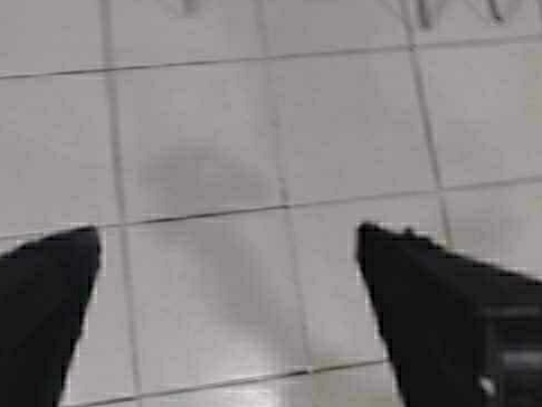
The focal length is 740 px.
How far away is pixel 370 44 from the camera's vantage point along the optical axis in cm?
134.7

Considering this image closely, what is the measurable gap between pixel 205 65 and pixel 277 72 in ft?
0.418

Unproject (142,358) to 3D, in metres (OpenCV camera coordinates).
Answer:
(-0.201, 0.242, 1.152)

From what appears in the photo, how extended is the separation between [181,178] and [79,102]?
215mm

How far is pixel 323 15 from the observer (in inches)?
53.09

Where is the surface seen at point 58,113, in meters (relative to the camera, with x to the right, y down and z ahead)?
(-0.354, -0.150, 1.233)

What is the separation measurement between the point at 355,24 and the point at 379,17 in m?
0.047

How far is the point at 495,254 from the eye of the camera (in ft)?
4.190

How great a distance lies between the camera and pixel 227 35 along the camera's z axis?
4.308 feet

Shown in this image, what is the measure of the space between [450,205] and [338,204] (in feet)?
0.645

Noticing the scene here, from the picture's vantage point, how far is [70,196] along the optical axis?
1201mm

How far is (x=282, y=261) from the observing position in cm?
122.2

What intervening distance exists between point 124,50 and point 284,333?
1.813 ft

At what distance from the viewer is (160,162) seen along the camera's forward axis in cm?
123.7

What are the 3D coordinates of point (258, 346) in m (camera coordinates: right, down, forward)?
(-0.020, 0.227, 1.181)

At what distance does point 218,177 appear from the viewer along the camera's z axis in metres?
1.245

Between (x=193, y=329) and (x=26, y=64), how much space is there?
52.9 cm

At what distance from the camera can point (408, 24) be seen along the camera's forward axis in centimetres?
136.6
